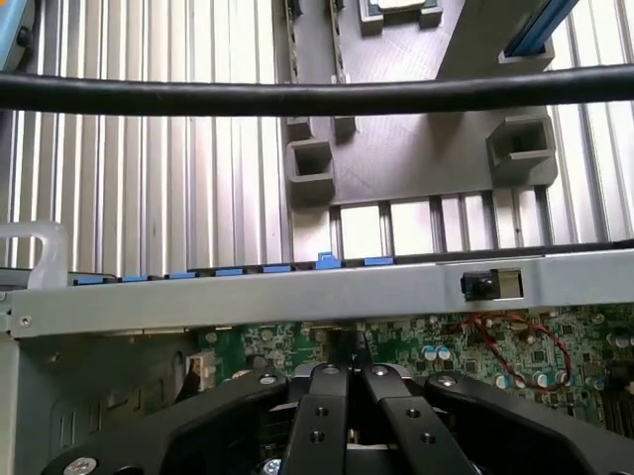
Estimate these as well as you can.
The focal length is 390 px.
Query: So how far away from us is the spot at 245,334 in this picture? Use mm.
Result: Estimated at 286 millimetres.
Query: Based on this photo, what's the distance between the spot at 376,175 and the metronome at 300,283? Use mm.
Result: The camera can't see the metronome from here.
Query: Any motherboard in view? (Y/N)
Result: Y
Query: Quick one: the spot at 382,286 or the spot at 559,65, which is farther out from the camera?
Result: I'd go with the spot at 559,65.
